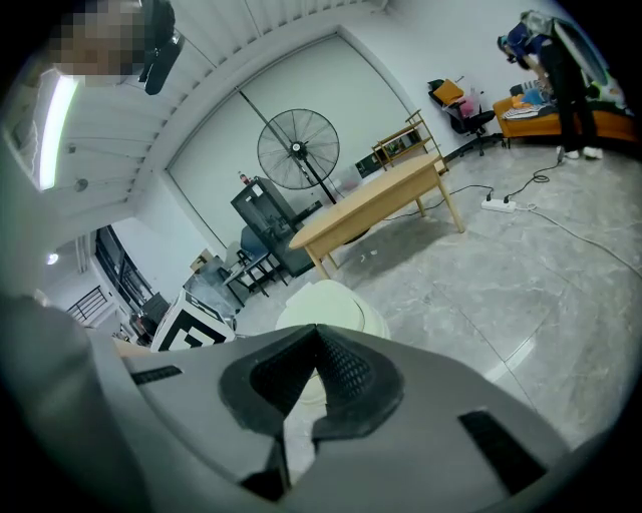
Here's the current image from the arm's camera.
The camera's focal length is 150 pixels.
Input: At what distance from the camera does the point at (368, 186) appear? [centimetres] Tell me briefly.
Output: Somewhere near 88.6 cm.
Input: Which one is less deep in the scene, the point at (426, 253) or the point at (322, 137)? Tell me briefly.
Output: The point at (426, 253), I think.
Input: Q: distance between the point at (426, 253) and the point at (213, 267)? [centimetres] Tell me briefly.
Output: About 238.6 cm.
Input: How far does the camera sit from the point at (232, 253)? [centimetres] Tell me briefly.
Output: The point at (232, 253) sits about 200.5 cm away.
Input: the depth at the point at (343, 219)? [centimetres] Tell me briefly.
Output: Roughly 65.6 cm.
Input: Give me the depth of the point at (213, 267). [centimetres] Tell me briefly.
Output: Around 187.4 cm.
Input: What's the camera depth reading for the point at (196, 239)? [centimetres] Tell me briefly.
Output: It's 199.2 cm away.
